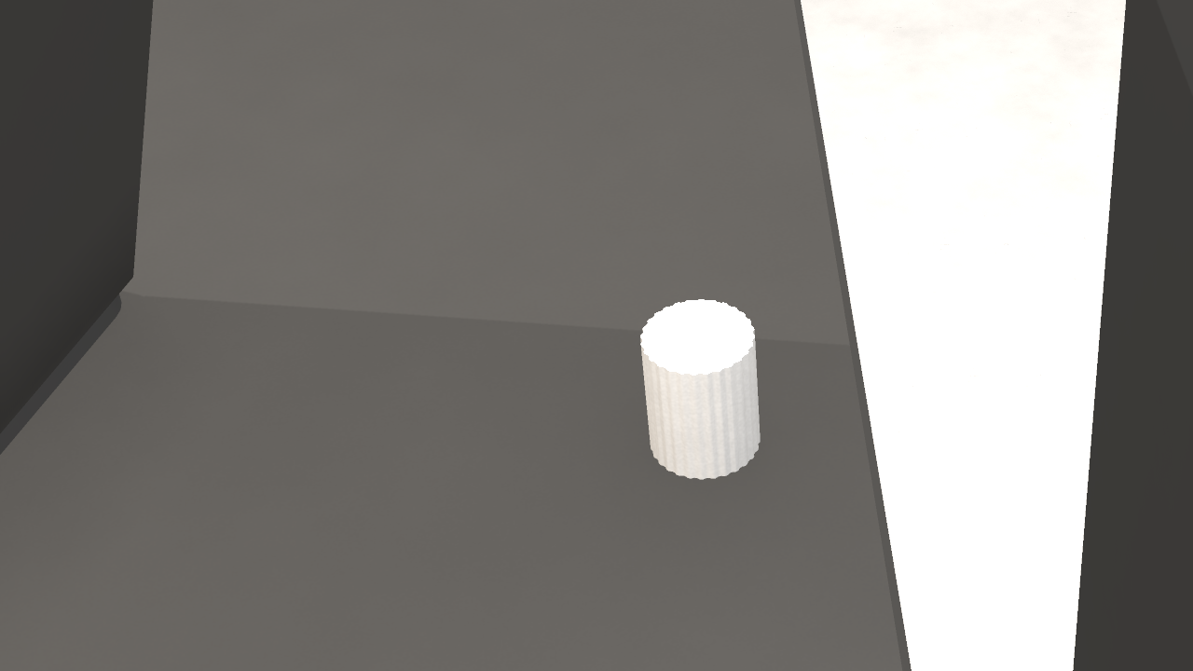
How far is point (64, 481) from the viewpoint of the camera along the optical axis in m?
0.517

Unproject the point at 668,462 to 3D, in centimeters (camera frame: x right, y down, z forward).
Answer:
(1.6, 2.8, 50.2)

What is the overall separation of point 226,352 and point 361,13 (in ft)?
0.470

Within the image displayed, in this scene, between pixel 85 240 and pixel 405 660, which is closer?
pixel 405 660

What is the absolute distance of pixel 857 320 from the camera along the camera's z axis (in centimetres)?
186.4

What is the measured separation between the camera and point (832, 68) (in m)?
2.130

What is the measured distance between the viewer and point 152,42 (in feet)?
2.131

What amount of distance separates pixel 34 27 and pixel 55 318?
0.096 metres

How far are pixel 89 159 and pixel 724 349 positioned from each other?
0.468ft

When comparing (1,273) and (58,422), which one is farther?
(58,422)

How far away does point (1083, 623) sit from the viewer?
1.242 meters

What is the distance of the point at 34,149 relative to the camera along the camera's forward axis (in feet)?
1.540

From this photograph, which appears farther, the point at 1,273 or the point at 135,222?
the point at 135,222

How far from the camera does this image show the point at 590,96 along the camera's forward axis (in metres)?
0.612

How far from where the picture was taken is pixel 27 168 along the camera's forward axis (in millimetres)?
470

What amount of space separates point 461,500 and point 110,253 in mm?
105

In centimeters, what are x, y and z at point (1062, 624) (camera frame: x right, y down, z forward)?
(32.3, 20.1, 160.6)

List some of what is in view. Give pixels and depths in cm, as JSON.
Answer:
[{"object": "cap", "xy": [701, 389], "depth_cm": 48.4}]
